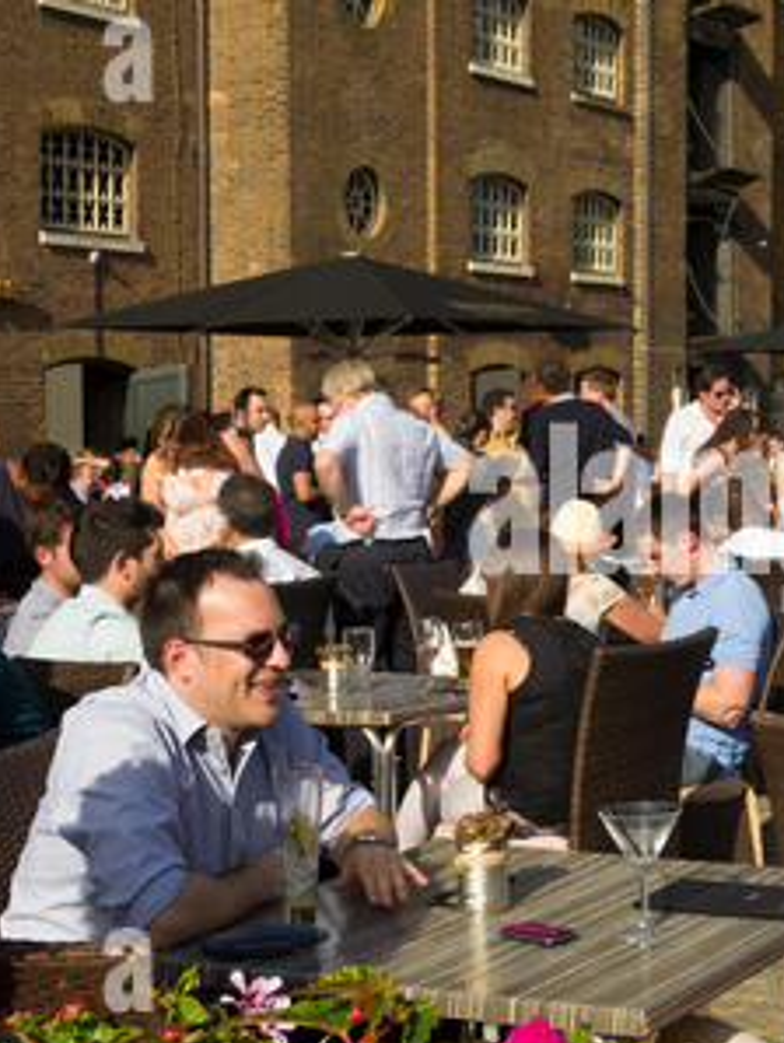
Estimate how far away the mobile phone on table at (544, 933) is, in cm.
349.2
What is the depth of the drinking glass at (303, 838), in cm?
354.1
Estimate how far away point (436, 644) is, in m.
7.422
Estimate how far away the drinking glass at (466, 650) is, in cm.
668.2
